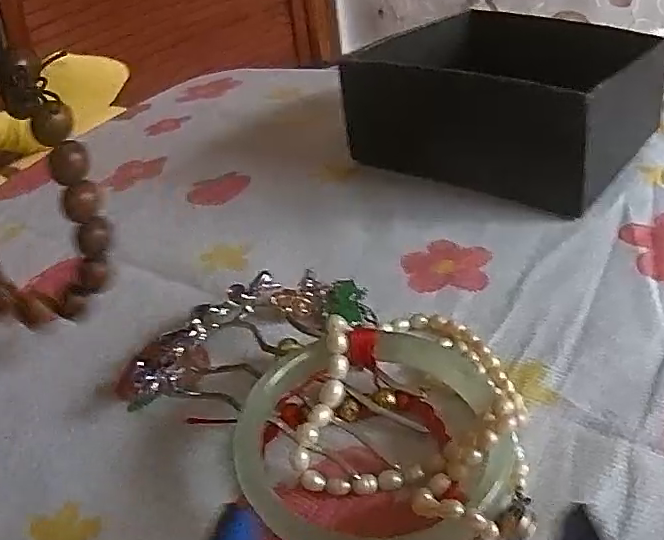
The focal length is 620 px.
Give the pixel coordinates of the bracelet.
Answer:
[26,208]

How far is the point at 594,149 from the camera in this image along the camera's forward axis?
0.753ft

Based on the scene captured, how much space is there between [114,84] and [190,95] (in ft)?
1.003

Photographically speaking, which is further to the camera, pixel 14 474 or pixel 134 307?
pixel 134 307

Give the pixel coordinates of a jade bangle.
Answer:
[375,458]

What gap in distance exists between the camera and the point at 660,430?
0.148 m

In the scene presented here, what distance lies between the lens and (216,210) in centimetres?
29.6

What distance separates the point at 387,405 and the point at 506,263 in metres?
0.083

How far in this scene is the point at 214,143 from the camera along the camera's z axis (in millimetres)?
374

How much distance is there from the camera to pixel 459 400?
0.525 feet

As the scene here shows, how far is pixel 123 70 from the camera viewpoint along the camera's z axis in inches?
28.46

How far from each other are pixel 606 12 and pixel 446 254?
1.956 meters

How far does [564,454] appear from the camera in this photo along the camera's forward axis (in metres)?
0.149

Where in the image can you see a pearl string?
(505,404)

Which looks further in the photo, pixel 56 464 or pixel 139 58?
pixel 139 58

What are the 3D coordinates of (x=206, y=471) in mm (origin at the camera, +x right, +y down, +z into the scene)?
(-36, 55, 164)

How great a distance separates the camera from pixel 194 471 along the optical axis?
0.541 ft

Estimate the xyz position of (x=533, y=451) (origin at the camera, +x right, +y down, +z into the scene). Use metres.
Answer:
(0.053, 0.047, 0.151)

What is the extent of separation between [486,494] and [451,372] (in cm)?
3.7

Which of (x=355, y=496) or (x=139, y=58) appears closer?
(x=355, y=496)
